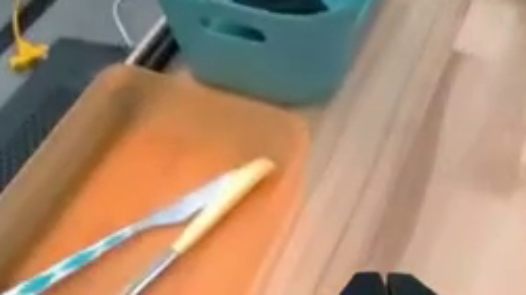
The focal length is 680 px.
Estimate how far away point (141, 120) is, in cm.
59.8
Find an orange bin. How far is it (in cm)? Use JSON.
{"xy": [154, 132], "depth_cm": 59.9}
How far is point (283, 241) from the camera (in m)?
0.538
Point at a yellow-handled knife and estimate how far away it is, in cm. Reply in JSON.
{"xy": [242, 178], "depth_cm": 55.7}
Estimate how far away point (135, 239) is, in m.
0.538
